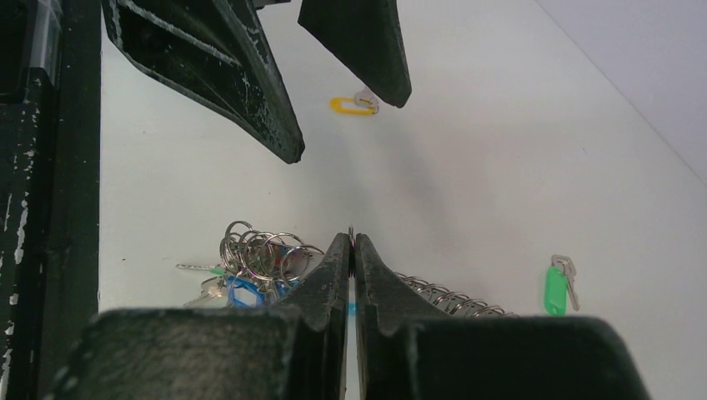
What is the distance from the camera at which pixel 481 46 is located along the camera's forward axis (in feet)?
1.723

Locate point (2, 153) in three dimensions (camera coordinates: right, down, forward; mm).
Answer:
(-254, -33, 255)

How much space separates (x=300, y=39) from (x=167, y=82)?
0.316 m

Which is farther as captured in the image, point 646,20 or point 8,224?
point 646,20

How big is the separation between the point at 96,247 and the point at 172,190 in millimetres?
63

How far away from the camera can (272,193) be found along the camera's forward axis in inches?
11.76

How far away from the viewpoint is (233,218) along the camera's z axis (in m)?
0.277

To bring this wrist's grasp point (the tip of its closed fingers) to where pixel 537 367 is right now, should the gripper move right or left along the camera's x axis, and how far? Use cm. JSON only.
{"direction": "right", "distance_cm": 1.8}

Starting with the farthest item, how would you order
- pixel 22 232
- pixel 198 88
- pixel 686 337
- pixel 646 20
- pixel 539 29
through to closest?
pixel 539 29 > pixel 646 20 > pixel 686 337 > pixel 22 232 > pixel 198 88

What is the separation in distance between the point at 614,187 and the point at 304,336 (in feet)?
1.643

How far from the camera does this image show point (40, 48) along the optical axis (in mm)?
310

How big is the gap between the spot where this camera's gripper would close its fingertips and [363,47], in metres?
0.097

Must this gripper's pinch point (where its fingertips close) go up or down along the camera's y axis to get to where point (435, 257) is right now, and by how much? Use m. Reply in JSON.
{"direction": "down", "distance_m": 0.032}

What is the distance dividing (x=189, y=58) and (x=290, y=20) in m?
0.344

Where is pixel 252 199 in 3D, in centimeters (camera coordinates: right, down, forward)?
(-8.5, -0.1, 29.0)

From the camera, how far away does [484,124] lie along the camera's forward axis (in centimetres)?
42.6

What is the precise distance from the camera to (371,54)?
0.177 meters

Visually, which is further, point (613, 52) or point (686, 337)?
point (613, 52)

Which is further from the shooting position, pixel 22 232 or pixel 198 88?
pixel 22 232

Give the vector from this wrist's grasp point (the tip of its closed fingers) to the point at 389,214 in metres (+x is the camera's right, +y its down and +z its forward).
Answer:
(0.031, -0.005, 0.170)

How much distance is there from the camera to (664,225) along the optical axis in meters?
0.412

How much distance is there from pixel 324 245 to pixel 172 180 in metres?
0.131

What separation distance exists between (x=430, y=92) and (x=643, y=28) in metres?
0.362

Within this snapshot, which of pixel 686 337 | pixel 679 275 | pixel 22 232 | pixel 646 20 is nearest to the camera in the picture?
pixel 22 232

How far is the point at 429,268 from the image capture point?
29.9cm

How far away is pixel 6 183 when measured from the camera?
0.245 m

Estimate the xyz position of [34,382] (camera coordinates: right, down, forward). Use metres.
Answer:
(-0.183, 0.104, 0.203)
